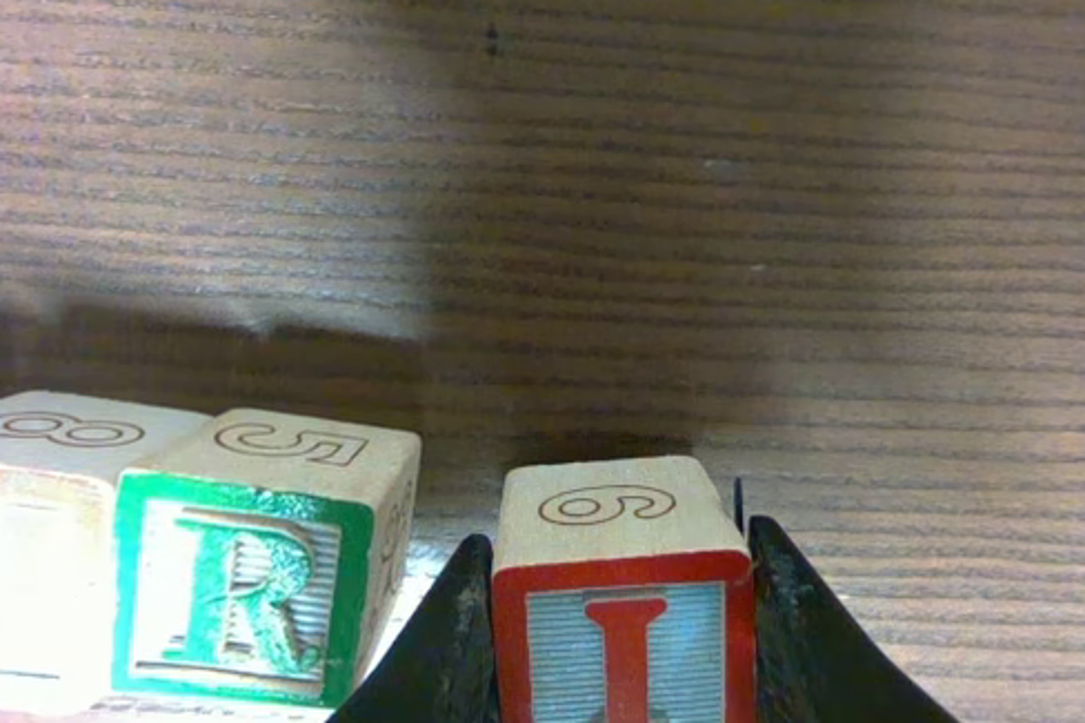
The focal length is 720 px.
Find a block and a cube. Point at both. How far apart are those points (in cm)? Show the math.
Block: at (621, 577), depth ≈ 7.9 cm
Cube: at (10, 466), depth ≈ 8.2 cm
Difference across the image ≈ 7.1 cm
Depth difference = 8.2 - 7.9 = 0.3 cm
Distance = √(difference across the image² + depth difference²) = √(7.1² + 0.3²) = 7.1 cm
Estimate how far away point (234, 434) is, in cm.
9.9
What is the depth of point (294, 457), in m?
0.09
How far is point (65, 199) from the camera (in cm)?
10.6
